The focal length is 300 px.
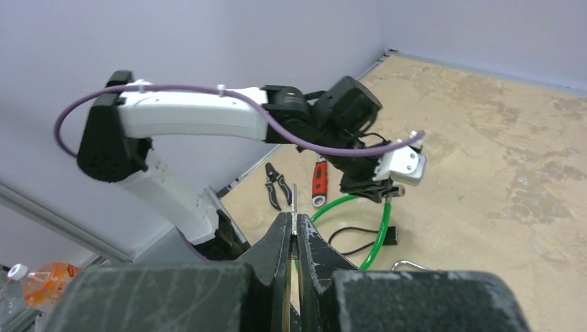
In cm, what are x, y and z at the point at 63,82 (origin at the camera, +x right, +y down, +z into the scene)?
(-47.7, -17.7, 60.1)

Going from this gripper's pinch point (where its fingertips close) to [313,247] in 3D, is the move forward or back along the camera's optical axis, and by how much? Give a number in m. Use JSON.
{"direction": "back", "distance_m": 0.053}

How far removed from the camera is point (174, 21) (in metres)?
0.66

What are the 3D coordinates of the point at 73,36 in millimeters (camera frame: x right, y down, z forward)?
(-440, -262, 579)

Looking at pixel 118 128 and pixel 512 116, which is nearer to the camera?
pixel 118 128

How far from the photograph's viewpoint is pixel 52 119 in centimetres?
61.8

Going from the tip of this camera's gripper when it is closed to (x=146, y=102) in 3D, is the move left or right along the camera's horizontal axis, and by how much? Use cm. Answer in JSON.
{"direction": "left", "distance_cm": 18.2}

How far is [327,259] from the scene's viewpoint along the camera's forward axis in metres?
0.09

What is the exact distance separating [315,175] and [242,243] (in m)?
0.24

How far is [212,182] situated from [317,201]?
0.36 m

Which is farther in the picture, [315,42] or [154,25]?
[315,42]

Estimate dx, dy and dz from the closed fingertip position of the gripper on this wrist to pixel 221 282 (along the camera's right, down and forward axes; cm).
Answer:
(-0.6, -1.4, -11.6)

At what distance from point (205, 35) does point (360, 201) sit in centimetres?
52.9

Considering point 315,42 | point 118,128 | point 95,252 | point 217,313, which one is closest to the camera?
point 217,313

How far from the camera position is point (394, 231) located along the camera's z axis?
56.0cm

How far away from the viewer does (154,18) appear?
2.092 ft

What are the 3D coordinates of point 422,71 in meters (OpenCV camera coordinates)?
(0.349, -0.279, 0.844)

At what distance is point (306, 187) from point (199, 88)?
40.8 centimetres

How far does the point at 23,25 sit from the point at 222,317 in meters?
0.76

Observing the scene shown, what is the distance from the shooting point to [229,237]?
1.950ft

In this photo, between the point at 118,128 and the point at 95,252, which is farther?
the point at 95,252

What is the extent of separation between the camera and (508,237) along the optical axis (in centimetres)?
49.1

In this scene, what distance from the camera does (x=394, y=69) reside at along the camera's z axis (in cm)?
90.4

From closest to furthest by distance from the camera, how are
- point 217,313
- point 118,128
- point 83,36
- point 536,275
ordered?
point 217,313 < point 118,128 < point 536,275 < point 83,36

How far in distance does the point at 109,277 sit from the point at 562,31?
0.82m

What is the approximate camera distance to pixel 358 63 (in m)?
0.99

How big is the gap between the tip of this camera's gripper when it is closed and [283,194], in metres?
0.62
